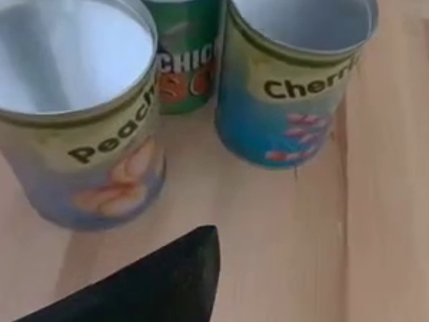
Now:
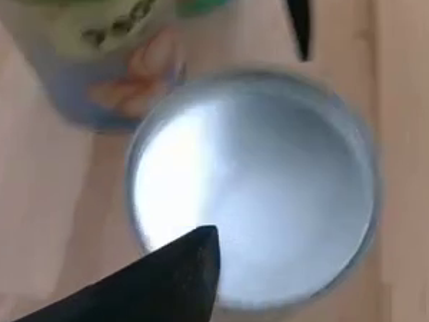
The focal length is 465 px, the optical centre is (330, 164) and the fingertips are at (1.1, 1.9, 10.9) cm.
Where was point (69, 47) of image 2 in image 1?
[56, 163]
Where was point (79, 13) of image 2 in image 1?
[70, 136]
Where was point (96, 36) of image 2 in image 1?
[83, 153]
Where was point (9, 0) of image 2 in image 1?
[4, 127]
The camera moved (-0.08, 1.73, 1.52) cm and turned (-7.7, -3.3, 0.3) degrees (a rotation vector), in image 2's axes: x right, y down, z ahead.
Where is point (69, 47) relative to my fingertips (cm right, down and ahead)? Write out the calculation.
Same point in image 1: (56, 163)
Lens distortion: small
With the camera's turn undone = (56, 163) rotated by (7.7, 3.3, -0.3) degrees = (89, 102)
Parallax in y = 102 - 47 = 55 px
Pixels from centre = 102 - 164 = -62 px
Depth = (focal length * move down - pixels from centre * move ahead) / parallax = (465 * 1.73 - (-62) * 1.52) / 55 = (804.45 - (-94.24)) / 55 = 898.69 / 55 = 16.3 cm
Right of the camera = (x - centre x) * depth / focal length = (69 - 330) * 16.3 / 465 = -9.1 cm
Down from the camera = (y - centre y) * depth / focal length = (47 - 164) * 16.3 / 465 = -4.1 cm
Offset = (right, down, depth) - fingertips = (-9.1, -4.1, 16.3) - (1.1, 1.9, 10.9) = (-10.2, -6.0, 5.4) cm
Would the fingertips close on that exact spot? no
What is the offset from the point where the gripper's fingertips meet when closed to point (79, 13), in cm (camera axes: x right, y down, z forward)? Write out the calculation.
Same point in image 1: (70, 136)
Lens distortion: small
With the camera's turn undone = (70, 136) rotated by (7.7, 3.3, -0.3) degrees = (100, 75)
Parallax in y = 75 - 13 = 62 px
Pixels from centre = 75 - 164 = -89 px
Depth = (focal length * move down - pixels from centre * move ahead) / parallax = (465 * 1.73 - (-89) * 1.52) / 62 = (804.45 - (-135.28)) / 62 = 939.73 / 62 = 15.2 cm
Right of the camera = (x - centre x) * depth / focal length = (79 - 330) * 15.2 / 465 = -8.2 cm
Down from the camera = (y - centre y) * depth / focal length = (13 - 164) * 15.2 / 465 = -4.9 cm
Offset = (right, down, depth) - fingertips = (-8.2, -4.9, 15.2) - (1.1, 1.9, 10.9) = (-9.3, -6.8, 4.3) cm
Would the fingertips close on that exact spot? no
